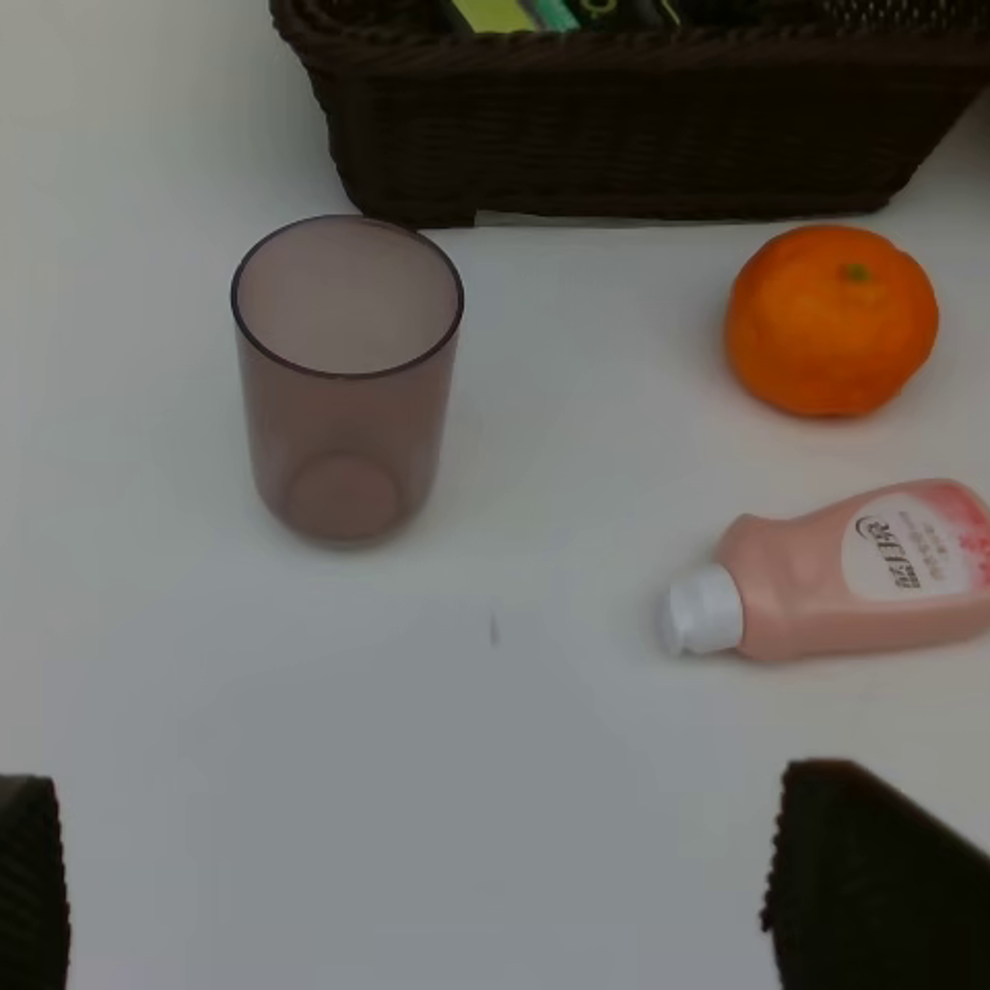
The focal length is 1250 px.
Operator: the mauve cup how wide
1: 11.3 cm
2: 19.9 cm
3: 35.3 cm
4: 6.4 cm
Robot: 4: 6.4 cm
Operator: Work out how long the mauve cup is.
1: 11.2 cm
2: 6.8 cm
3: 18.5 cm
4: 30.6 cm
Robot: 1: 11.2 cm
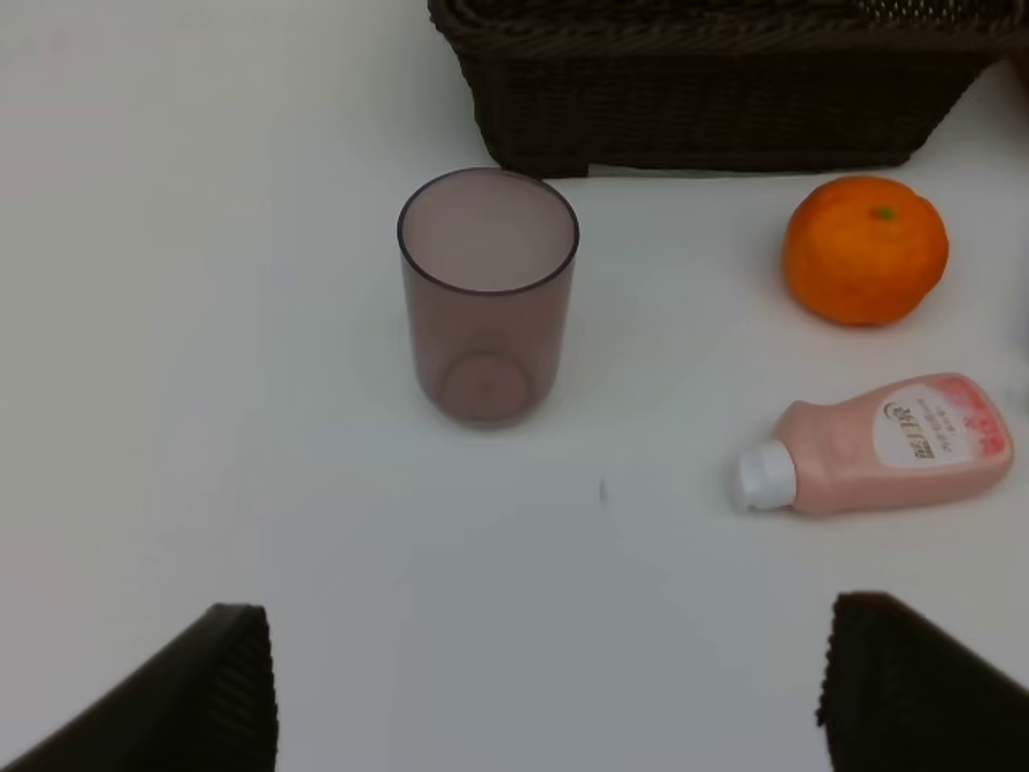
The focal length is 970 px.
Operator: the cup how wide
1: 6.6 cm
2: 11.9 cm
Robot: 1: 6.6 cm
Operator: Work out how long the cup is.
1: 11.0 cm
2: 5.2 cm
Robot: 1: 11.0 cm
